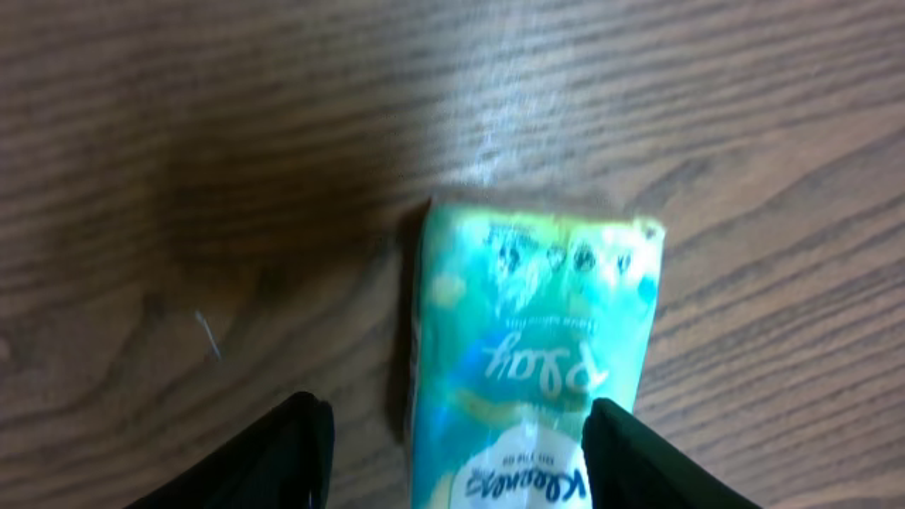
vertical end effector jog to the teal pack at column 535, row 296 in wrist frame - 2.3 centimeters up
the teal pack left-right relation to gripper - right
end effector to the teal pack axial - 1.1 centimeters
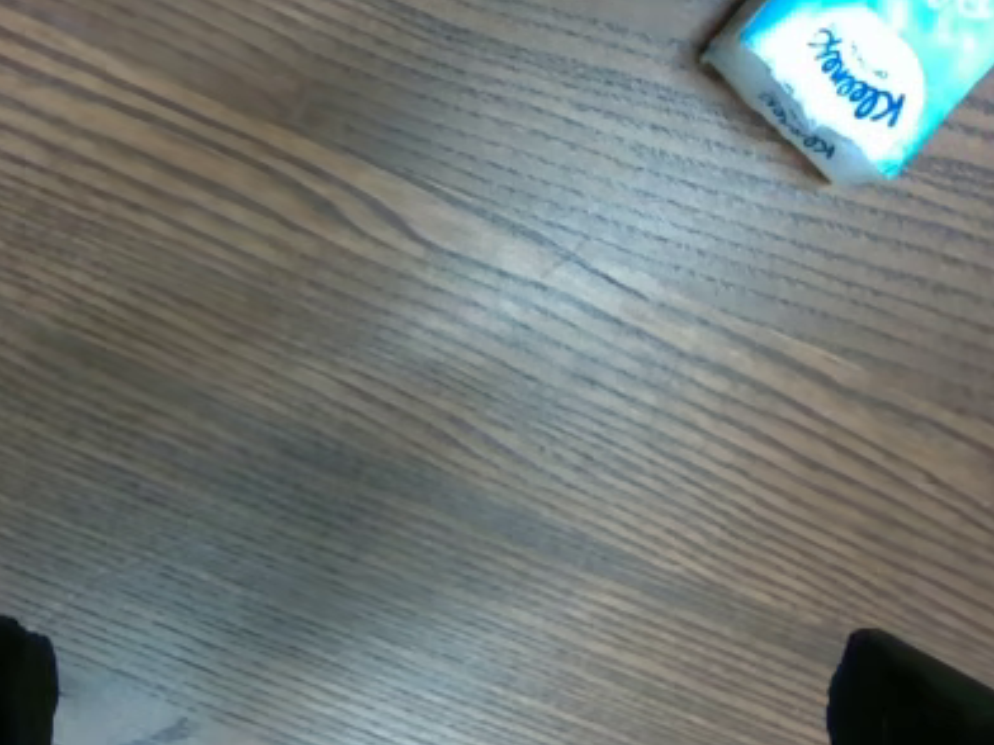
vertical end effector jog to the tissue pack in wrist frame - 6.2 centimeters up
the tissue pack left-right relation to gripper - right
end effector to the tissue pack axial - 13.3 centimeters
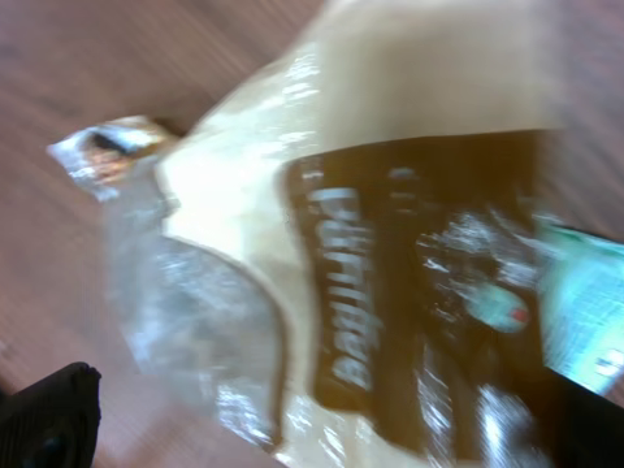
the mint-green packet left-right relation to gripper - right
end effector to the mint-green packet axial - 6.2 centimeters
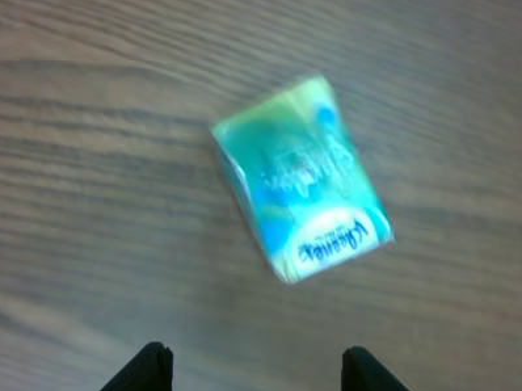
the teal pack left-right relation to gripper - right
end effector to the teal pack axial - 8.0 centimeters
